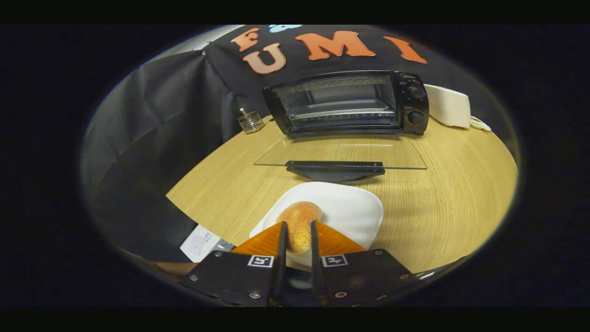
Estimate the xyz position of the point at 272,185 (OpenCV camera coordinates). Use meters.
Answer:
(-0.049, 0.029, 0.281)

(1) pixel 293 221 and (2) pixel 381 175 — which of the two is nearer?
(1) pixel 293 221

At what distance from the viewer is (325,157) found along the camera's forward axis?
0.298m

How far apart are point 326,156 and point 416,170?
178 mm

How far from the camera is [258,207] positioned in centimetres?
24.8

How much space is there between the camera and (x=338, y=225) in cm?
17.6

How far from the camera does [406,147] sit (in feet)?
0.792

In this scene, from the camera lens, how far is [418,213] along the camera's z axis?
142 millimetres

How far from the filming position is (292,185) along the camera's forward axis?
0.267 m

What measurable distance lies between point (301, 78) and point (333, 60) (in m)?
0.555

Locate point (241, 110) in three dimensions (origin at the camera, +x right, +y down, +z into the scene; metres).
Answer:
(-0.226, -0.280, 0.523)

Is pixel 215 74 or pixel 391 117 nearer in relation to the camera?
pixel 391 117

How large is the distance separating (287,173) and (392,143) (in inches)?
8.97

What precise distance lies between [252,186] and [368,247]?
24.7 cm

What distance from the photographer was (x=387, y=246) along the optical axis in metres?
0.131

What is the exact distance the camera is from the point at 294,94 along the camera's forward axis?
0.386 meters

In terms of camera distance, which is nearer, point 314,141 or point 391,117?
point 391,117
